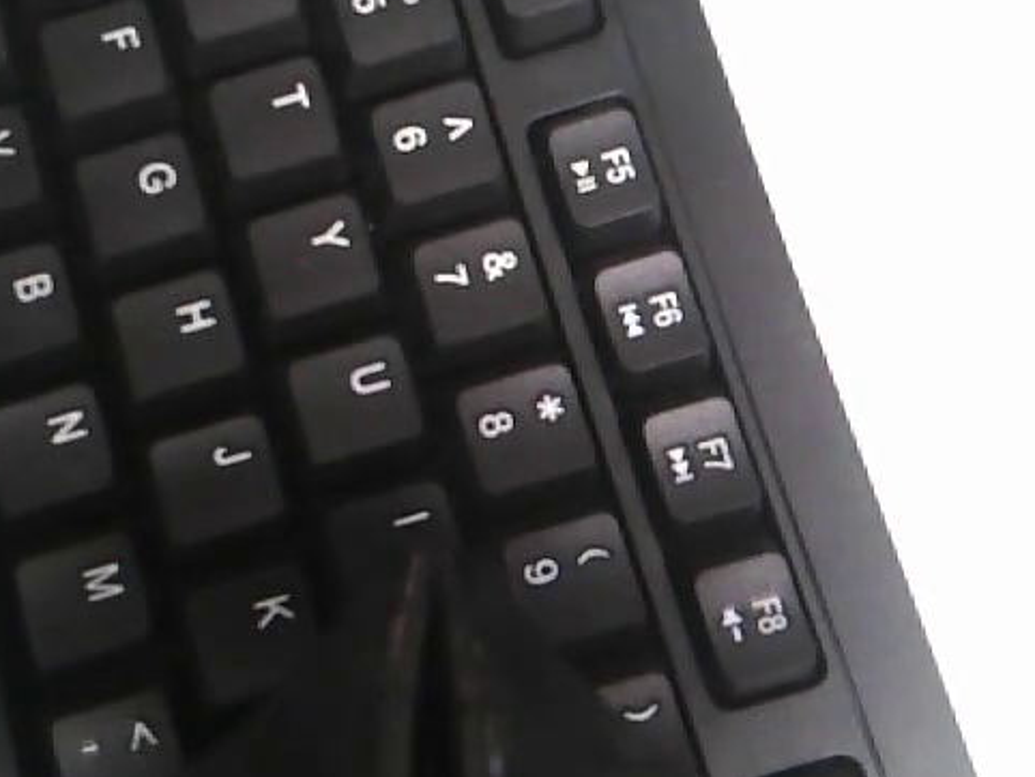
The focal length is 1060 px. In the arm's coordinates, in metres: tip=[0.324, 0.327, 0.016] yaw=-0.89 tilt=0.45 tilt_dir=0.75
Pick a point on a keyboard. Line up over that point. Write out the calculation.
Keyboard: at (213, 262)
Spot straight below the gripper: (433, 671)
Offset right in the image ≈ -0.029 m
Offset up in the image ≈ 0.050 m
Image right, in the arm's axes = (cos(yaw), sin(yaw)) = (cos(-0.89), sin(-0.89)) = (0.629, -0.777)
Image up, in the arm's axes = (-sin(yaw), cos(yaw)) = (0.777, 0.629)
Move = offset right × image right + offset up × image up = -0.029 × (0.629, -0.777) + 0.050 × (0.777, 0.629) = (0.021, 0.054) m
New position = tip + move = (0.324, 0.327) + (0.021, 0.054) = (0.345, 0.381) m
Distance to move = √(0.021² + 0.054²) = 0.058 m
Lined up before the move (within 0.02 m)? 0.058 ≥ 0.02, so no
